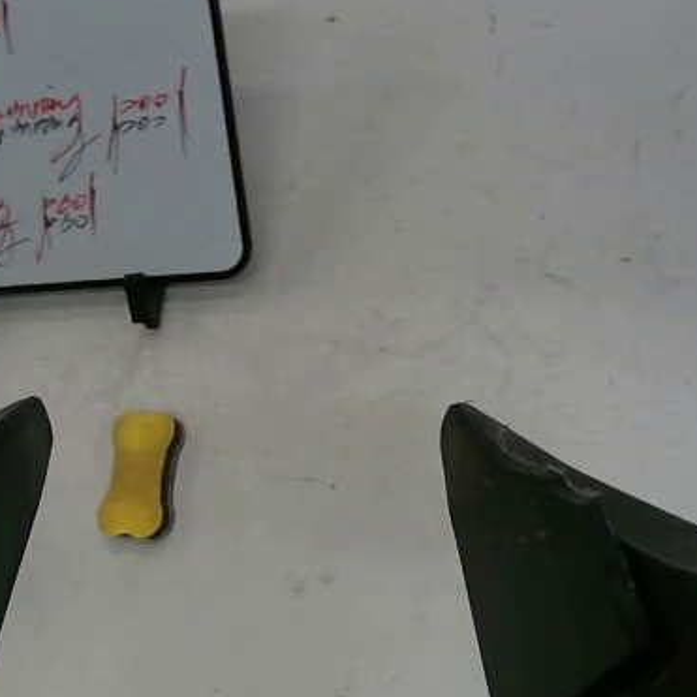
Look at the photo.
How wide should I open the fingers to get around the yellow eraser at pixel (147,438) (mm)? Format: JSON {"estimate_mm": 35}
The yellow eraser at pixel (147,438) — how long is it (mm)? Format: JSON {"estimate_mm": 71}
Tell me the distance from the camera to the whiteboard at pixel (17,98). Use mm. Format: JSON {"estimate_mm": 444}
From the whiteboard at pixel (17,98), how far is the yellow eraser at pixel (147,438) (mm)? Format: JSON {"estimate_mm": 220}
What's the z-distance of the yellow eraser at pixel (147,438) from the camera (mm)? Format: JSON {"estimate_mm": 426}
